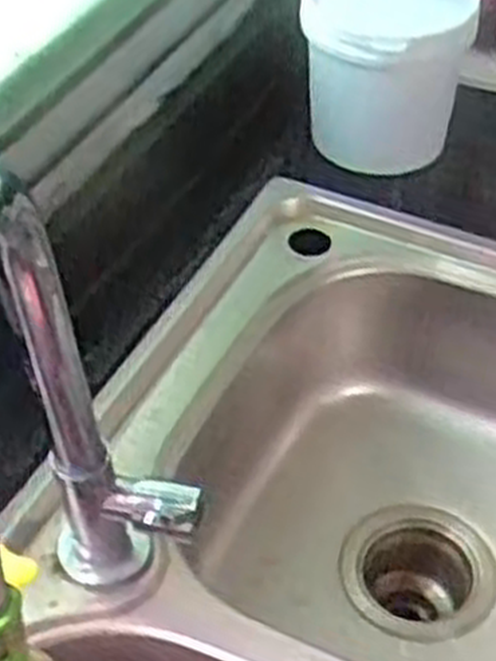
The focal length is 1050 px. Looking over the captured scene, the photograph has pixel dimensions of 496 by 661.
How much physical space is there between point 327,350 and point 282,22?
248 millimetres

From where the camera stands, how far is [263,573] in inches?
28.42

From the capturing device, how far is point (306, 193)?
2.597ft

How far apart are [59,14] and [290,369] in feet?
1.35

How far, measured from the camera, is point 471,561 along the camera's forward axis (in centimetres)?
73.9

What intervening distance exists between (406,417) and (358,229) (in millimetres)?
151

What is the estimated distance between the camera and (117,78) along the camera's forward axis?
737mm

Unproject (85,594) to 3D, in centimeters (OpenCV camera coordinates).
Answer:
(-8.8, 14.2, 55.9)

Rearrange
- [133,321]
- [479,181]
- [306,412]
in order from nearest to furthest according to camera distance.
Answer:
1. [133,321]
2. [306,412]
3. [479,181]

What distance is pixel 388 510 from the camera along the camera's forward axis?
0.77 metres

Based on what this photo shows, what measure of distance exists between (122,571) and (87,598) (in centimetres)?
2.4

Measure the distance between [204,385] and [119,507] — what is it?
178mm

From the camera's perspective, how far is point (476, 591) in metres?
0.72

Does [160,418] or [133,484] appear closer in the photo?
[133,484]

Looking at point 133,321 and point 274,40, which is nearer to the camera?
point 133,321

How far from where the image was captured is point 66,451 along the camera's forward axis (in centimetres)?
48.8

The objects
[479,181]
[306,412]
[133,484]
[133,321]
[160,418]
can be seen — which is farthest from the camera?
[479,181]

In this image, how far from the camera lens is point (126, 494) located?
1.715 feet

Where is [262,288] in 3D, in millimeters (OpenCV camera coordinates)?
(10, -29, 755)

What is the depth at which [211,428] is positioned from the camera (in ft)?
2.55

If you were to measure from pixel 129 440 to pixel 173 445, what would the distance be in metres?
0.03

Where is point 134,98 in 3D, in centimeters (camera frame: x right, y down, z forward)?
(-7.7, -15.8, 74.7)

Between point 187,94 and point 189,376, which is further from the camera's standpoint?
point 187,94
